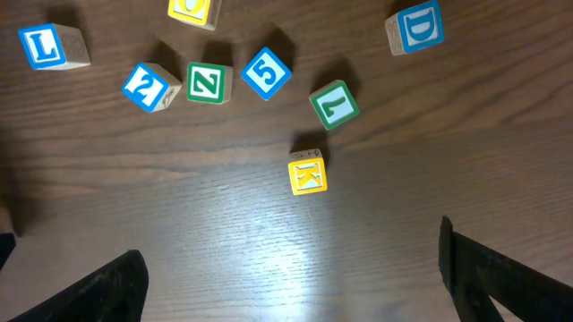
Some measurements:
Operator: Suppose a calibration error shifted a marker from the plain yellow-faced cube located at <307, 171> to the yellow block located at <193, 14>. In which direction is the shift, right or left?
Robot: left
Operator: Trading the positions of the yellow block located at <193, 14> and the plain yellow-faced cube located at <307, 171>, which of them, the plain yellow-faced cube located at <307, 171> or the yellow block located at <193, 14>, moves to the left?
Robot: the plain yellow-faced cube
Operator: Reading the photo row by row from the bottom, which of the plain yellow-faced cube located at <307, 171> or the yellow block located at <193, 14> would you reach first?
Robot: the plain yellow-faced cube
